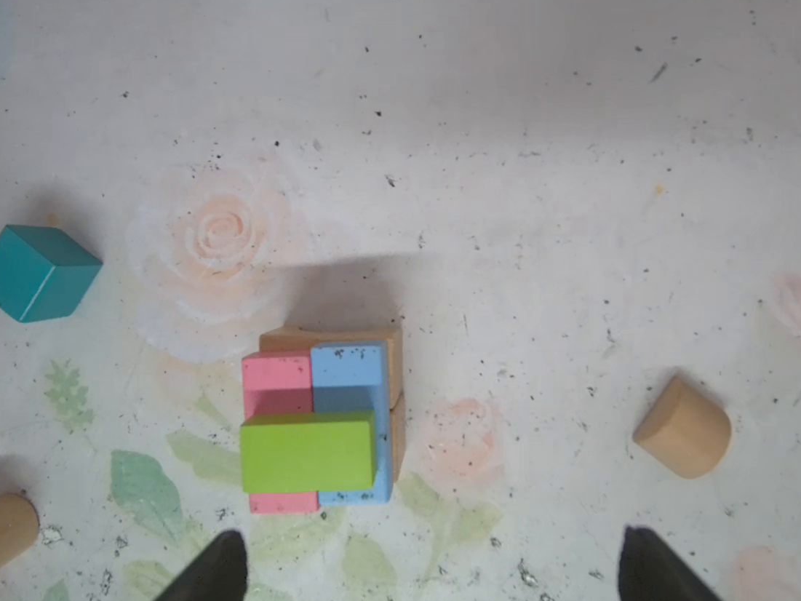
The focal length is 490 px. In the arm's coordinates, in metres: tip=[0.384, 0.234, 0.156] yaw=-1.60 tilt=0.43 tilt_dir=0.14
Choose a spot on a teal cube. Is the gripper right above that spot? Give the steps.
Teal cube: pixel (36, 273)
Spot straight below the gripper: (451, 375)
Offset right in the image ≈ -0.183 m
Offset up in the image ≈ 0.048 m
Image right, in the arm's axes = (cos(yaw), sin(yaw)) = (cos(-1.60), sin(-1.60)) = (-0.029, -1.000)
Image up, in the arm's axes = (-sin(yaw), cos(yaw)) = (1.000, -0.029)
Move = offset right × image right + offset up × image up = -0.183 × (-0.029, -1.000) + 0.048 × (1.000, -0.029) = (0.053, 0.182) m
New position = tip + move = (0.384, 0.234) + (0.053, 0.182) = (0.437, 0.416) m
Distance to move = √(0.053² + 0.182²) = 0.190 m
Lined up (within 0.02 m)? 0.190 ≥ 0.02, so no
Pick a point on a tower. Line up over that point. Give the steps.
Tower: pixel (321, 421)
Spot straight below the gripper: (451, 375)
Offset right in the image ≈ -0.048 m
Offset up in the image ≈ -0.004 m
Image right, in the arm's axes = (cos(yaw), sin(yaw)) = (cos(-1.60), sin(-1.60)) = (-0.029, -1.000)
Image up, in the arm's axes = (-sin(yaw), cos(yaw)) = (1.000, -0.029)
Move = offset right × image right + offset up × image up = -0.048 × (-0.029, -1.000) + (-0.004) × (1.000, -0.029) = (-0.003, 0.048) m
New position = tip + move = (0.384, 0.234) + (-0.003, 0.048) = (0.381, 0.282) m
Distance to move = √((-0.003)² + 0.048²) = 0.048 m
Lined up before moving (within 0.02 m)? 0.048 ≥ 0.02, so no
